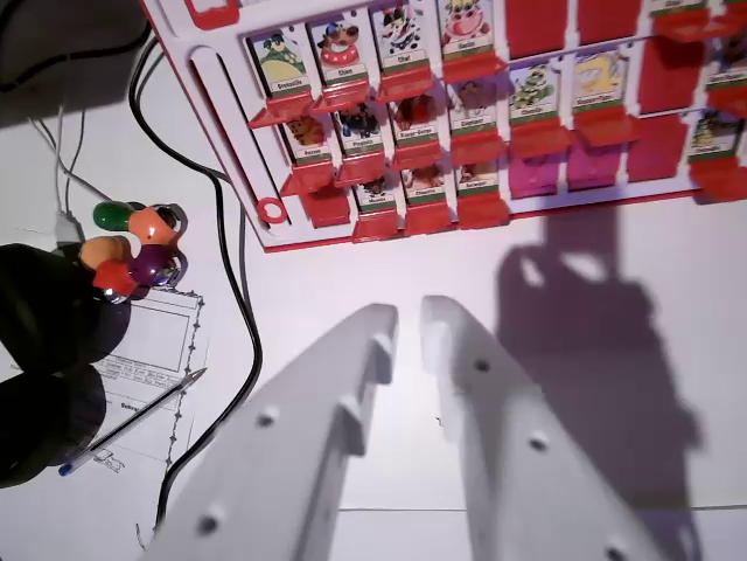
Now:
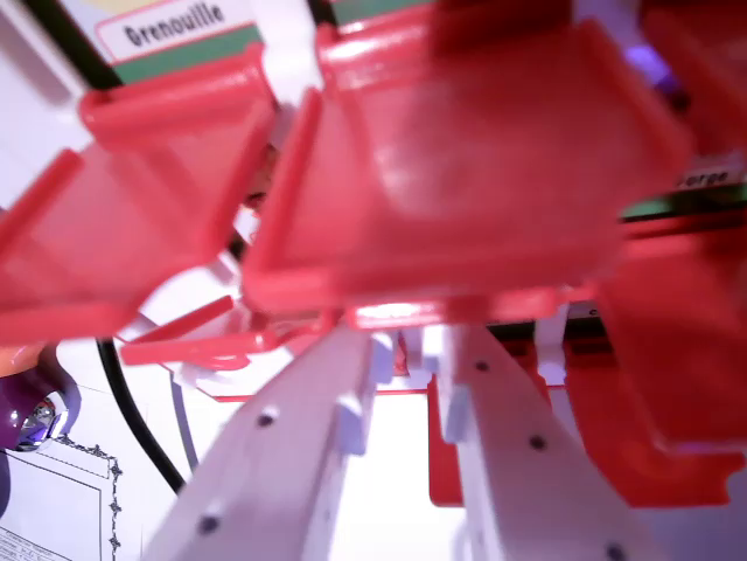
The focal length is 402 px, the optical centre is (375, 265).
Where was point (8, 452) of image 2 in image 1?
[132, 303]
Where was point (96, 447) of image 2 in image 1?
[191, 291]
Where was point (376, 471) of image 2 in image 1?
[336, 285]
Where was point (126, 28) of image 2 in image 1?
[277, 85]
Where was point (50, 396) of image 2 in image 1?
[174, 259]
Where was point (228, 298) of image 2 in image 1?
[285, 171]
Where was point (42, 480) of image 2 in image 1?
[151, 317]
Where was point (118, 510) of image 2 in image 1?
[198, 327]
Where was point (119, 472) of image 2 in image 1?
[203, 304]
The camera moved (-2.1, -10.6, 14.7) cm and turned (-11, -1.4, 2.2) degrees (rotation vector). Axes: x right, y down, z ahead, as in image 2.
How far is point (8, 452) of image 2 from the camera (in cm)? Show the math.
Same point in image 1: (132, 303)
Lens distortion: small
With the camera's turn undone = (132, 303) rotated by (11, 1.4, -2.2) degrees = (146, 235)
Parallax in y = 235 − 452 = -217 px
Pixels from centre = 235 − 265 = -30 px
Depth = (focal length × move down − pixels from centre × move ahead) / parallax = (402 × (-10.6) − (-30) × 14.7) / (-217) = (-4261.2 − (-441)) / (-217) = -3820.2 / (-217) = 17.6 cm
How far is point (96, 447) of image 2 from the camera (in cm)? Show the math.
Same point in image 1: (191, 291)
Lens distortion: small
With the camera's turn undone = (191, 291) rotated by (11, 1.4, -2.2) degrees = (202, 221)
Parallax in y = 221 − 447 = -226 px
Pixels from centre = 221 − 265 = -44 px
Depth = (focal length × move down − pixels from centre × move ahead) / parallax = (402 × (-10.6) − (-44) × 14.7) / (-226) = (-4261.2 − (-646.8)) / (-226) = -3614.4 / (-226) = 16.0 cm
